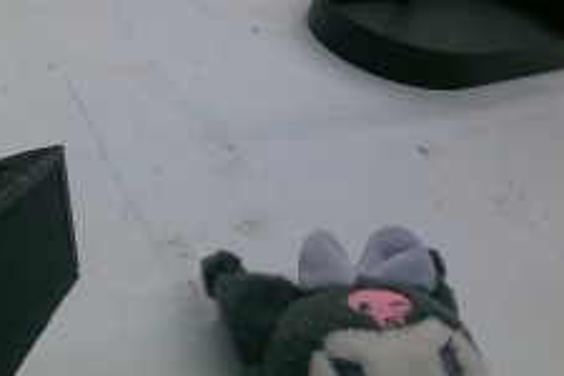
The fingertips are 4.2 inches off the tabletop.
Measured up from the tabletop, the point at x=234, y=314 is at 1.1 inches.
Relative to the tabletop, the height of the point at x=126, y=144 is 0.0 inches.
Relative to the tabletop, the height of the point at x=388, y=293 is 1.9 inches.
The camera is 7.0 inches above the tabletop.
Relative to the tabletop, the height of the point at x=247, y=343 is 1.1 inches.
